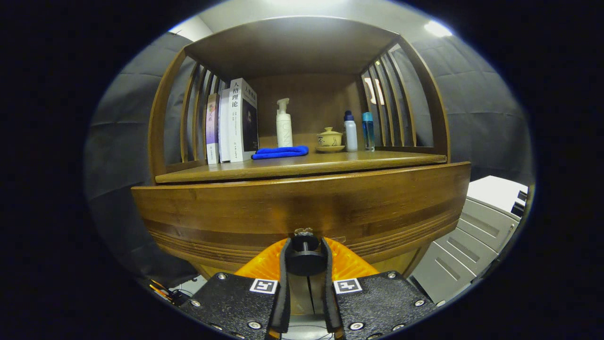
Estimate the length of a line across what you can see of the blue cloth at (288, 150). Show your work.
True span ≈ 14.4 cm
Edge pixels: (252, 154), (308, 149)
Apparent span = √((308 − 252)² + (154 − 149)²) = 56 px
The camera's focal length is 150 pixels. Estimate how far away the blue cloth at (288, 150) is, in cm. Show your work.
Distance = focal length × true span ÷ apparent span = 150 × 14.4 ÷ 56 = 38.6 cm
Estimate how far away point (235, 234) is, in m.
0.150
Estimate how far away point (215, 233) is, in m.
0.149
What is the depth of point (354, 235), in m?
0.157
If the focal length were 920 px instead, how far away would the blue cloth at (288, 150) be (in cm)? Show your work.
Distance = focal length × true span ÷ apparent span = 920 × 14.4 ÷ 56 = 236.6 cm
